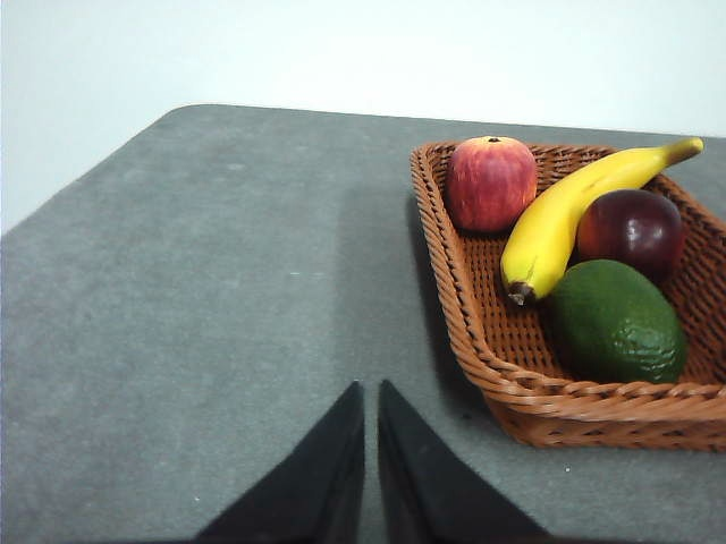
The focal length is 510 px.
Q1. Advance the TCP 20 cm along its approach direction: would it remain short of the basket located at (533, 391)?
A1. No.

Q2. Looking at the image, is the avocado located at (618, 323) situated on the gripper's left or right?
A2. Right.

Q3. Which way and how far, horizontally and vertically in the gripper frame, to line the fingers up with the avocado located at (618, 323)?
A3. Right by 11.9 cm and down by 4.0 cm.

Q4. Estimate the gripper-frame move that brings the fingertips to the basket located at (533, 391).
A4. Right by 6.3 cm, down by 4.5 cm and forward by 7.0 cm.

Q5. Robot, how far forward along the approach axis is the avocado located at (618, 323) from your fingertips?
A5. ~12.1 cm.

